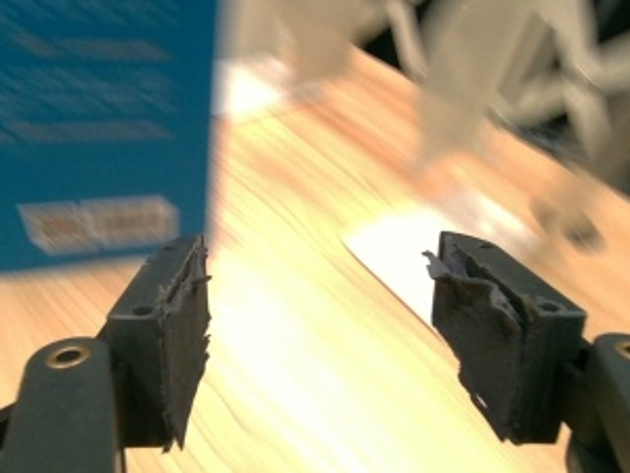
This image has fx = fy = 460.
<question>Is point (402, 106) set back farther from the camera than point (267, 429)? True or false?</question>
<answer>true</answer>
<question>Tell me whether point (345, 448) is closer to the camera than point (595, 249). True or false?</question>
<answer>true</answer>
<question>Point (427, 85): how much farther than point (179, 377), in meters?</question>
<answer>roughly 0.202m</answer>
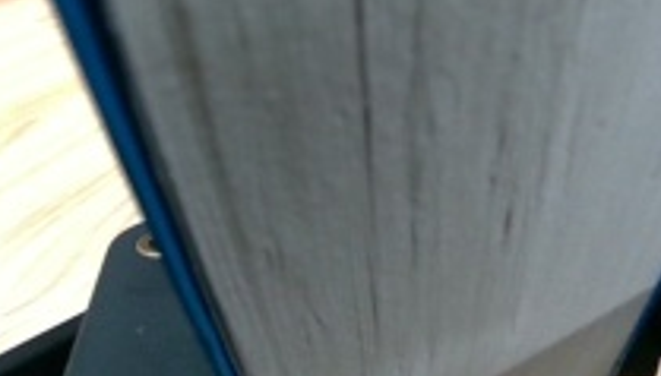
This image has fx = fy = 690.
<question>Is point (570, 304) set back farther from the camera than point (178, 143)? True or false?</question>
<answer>true</answer>
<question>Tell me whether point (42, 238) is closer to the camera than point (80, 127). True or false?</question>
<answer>true</answer>
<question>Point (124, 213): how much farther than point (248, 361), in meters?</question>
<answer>roughly 0.179m</answer>
